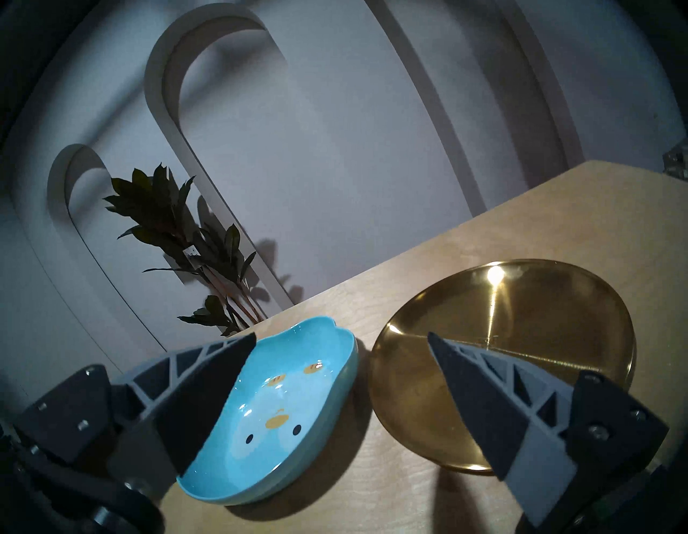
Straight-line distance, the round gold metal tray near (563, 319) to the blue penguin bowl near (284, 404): 0.301 metres.
